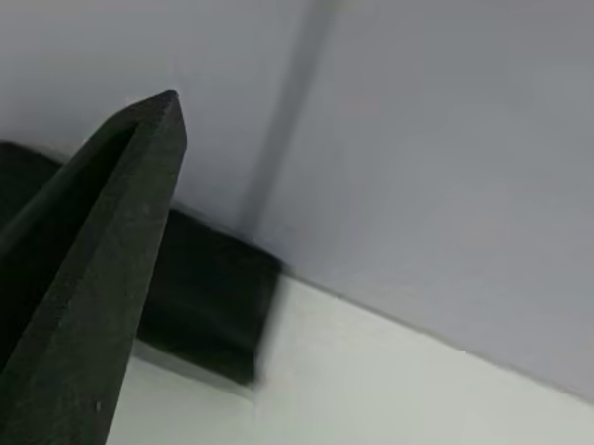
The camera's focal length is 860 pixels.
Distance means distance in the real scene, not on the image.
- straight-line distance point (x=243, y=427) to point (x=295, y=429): 2.5 cm
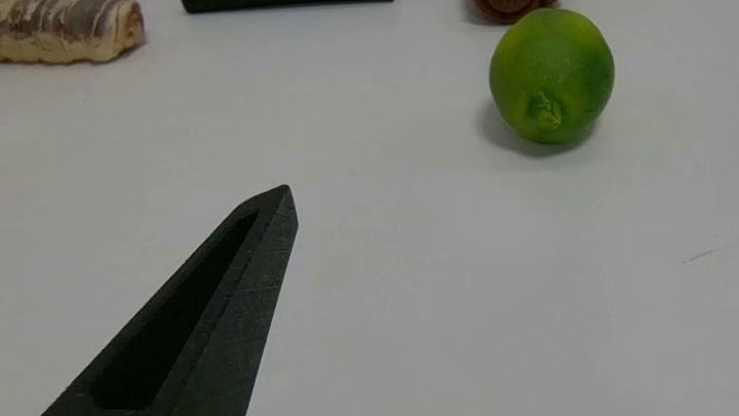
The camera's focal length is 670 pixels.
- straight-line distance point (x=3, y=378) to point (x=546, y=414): 20.8 cm
